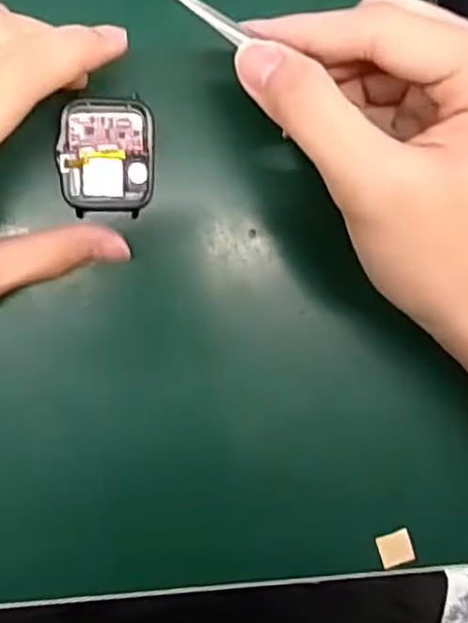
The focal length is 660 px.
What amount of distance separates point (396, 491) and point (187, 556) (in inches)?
4.60

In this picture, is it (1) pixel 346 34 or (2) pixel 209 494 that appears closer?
(1) pixel 346 34

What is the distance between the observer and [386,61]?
0.224 m

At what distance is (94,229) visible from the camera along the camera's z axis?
0.842 feet

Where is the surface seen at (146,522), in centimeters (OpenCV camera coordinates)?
(-4.8, 11.5, 35.1)

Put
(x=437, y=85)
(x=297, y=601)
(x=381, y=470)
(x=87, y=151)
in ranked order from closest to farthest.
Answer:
(x=437, y=85)
(x=87, y=151)
(x=381, y=470)
(x=297, y=601)

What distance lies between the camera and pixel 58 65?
214 mm

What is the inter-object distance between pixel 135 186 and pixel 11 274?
0.210ft

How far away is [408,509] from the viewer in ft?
1.118

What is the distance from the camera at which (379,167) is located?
0.218 meters

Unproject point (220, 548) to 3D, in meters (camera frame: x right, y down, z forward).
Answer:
(-0.008, 0.130, 0.357)

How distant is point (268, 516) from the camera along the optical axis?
0.358 metres

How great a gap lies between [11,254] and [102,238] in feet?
0.119

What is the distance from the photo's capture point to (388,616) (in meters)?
0.512

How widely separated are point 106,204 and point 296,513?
0.644ft

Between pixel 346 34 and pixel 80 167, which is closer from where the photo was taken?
pixel 346 34

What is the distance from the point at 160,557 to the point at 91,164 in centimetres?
21.4

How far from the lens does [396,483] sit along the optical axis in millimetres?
343

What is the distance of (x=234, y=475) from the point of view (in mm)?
360

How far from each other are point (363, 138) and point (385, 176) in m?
0.014

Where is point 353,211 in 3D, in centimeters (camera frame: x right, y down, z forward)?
(4.0, -3.4, 22.8)

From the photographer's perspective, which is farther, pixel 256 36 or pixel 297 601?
pixel 297 601

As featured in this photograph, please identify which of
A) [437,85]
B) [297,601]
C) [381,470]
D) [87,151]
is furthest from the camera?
[297,601]
